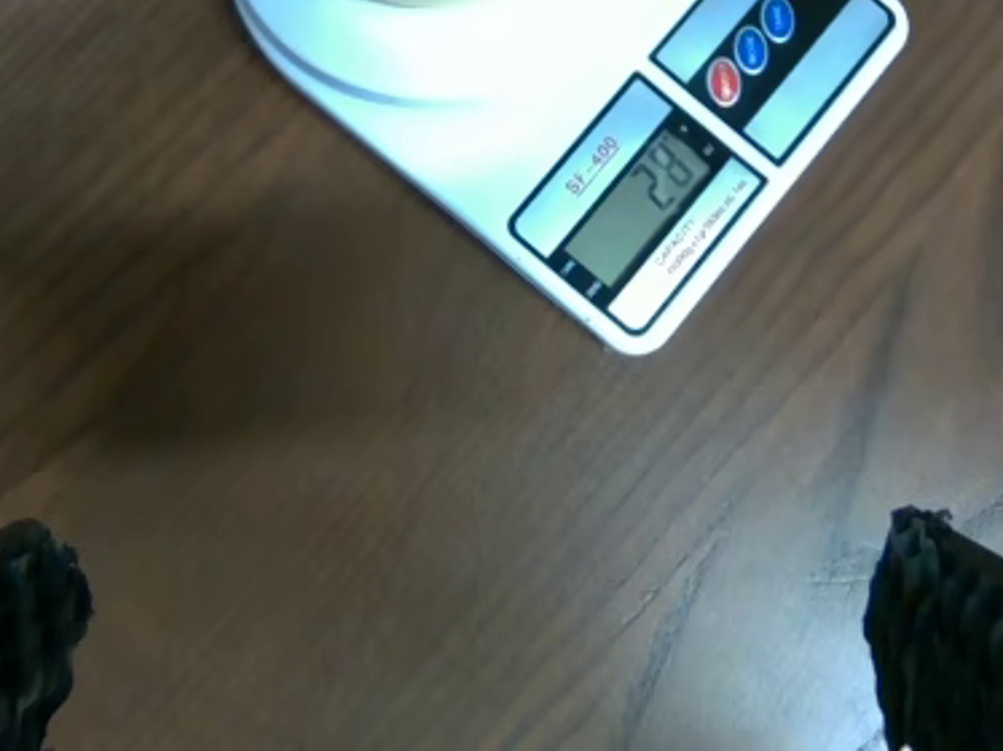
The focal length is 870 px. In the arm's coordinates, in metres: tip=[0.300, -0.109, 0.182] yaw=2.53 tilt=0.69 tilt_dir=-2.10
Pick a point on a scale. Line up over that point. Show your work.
Scale: pixel (610, 105)
Going straight down, the gripper lands at: (514, 509)
Offset right in the image ≈ 0.031 m
Offset up in the image ≈ 0.127 m
Image right, in the arm's axes = (cos(yaw), sin(yaw)) = (cos(2.53), sin(2.53)) = (-0.819, 0.574)
Image up, in the arm's axes = (-sin(yaw), cos(yaw)) = (-0.574, -0.819)
Move = offset right · image right + offset up · image up = 0.031 · (-0.819, 0.574) + 0.127 · (-0.574, -0.819) = (-0.098, -0.086) m
Goal = tip + move = (0.300, -0.109) + (-0.098, -0.086) = (0.202, -0.195) m
Distance to move = √((-0.098)² + (-0.086)²) = 0.130 m
Lined up already (within 0.02 m)? 0.130 ≥ 0.02, so no
